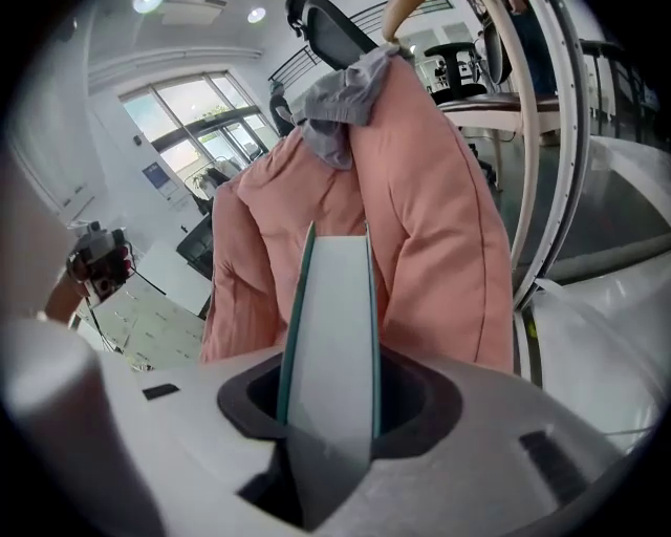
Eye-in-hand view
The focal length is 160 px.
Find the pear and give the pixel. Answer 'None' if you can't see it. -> None
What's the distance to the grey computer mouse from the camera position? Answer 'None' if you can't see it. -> None
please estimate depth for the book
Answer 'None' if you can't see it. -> 6.6cm
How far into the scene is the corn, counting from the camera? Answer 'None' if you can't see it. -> None
